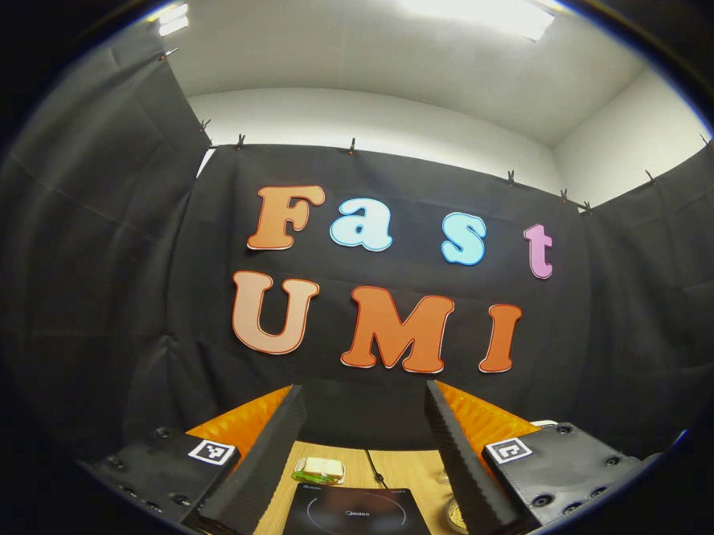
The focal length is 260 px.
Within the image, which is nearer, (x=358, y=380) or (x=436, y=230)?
(x=358, y=380)

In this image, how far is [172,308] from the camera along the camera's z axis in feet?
2.436

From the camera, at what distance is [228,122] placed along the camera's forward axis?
2.545m

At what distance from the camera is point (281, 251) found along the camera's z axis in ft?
2.934

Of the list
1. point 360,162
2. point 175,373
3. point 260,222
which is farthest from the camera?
point 360,162

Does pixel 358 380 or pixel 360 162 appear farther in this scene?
pixel 360 162

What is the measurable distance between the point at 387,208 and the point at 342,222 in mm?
194

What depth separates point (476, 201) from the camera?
1028 millimetres

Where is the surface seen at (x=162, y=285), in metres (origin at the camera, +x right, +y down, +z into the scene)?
(-0.706, 0.072, 0.735)

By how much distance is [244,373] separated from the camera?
30.14 inches

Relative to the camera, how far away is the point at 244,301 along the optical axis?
81.7 cm

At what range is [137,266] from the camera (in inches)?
24.74

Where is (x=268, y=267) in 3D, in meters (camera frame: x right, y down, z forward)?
(-0.314, -0.002, 0.871)

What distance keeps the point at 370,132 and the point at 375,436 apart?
293.4 cm

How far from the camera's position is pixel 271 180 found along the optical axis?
1051mm

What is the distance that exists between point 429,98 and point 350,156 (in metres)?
2.514

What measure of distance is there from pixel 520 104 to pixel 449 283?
9.998ft

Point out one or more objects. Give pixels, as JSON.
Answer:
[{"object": "pot", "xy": [454, 515]}, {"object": "cooktop", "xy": [359, 520]}]
